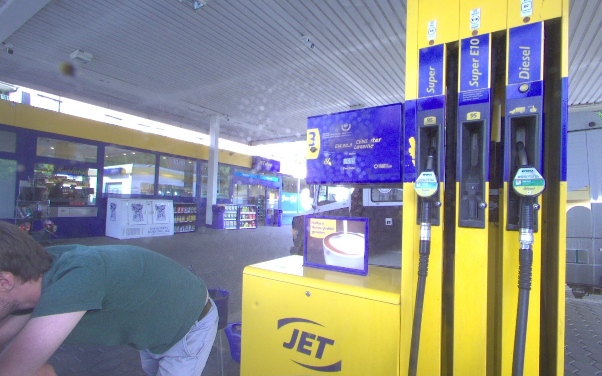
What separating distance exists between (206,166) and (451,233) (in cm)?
1279

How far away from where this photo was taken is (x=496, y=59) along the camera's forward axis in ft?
4.03

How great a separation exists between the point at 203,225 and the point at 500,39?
1309 centimetres

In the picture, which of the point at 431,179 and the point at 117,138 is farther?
the point at 117,138

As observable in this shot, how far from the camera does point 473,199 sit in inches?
46.4

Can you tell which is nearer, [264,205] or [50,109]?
[50,109]

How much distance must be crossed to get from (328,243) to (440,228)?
1.99m

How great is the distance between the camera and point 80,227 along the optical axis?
9.27 m

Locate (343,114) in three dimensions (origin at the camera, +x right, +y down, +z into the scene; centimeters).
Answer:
(22, -39, 158)

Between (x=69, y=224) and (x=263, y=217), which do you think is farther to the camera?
(x=263, y=217)

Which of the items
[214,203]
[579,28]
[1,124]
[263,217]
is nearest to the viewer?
[579,28]

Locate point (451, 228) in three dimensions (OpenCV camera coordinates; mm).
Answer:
(2330, 520, 4766)

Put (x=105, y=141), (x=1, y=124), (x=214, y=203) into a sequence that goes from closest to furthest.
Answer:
(x=1, y=124) → (x=105, y=141) → (x=214, y=203)

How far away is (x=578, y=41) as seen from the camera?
1206 mm

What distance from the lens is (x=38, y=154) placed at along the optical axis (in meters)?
8.41

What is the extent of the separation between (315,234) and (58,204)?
8783 millimetres

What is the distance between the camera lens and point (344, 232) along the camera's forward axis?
214 inches

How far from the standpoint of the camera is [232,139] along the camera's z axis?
16501 millimetres

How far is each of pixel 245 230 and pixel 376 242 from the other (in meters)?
9.20

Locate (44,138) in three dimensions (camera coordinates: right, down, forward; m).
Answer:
(-7.55, -1.55, 9.07)

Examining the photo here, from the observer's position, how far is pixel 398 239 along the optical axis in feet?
17.2

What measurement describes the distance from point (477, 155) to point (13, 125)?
1069 cm

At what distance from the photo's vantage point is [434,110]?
1.37m
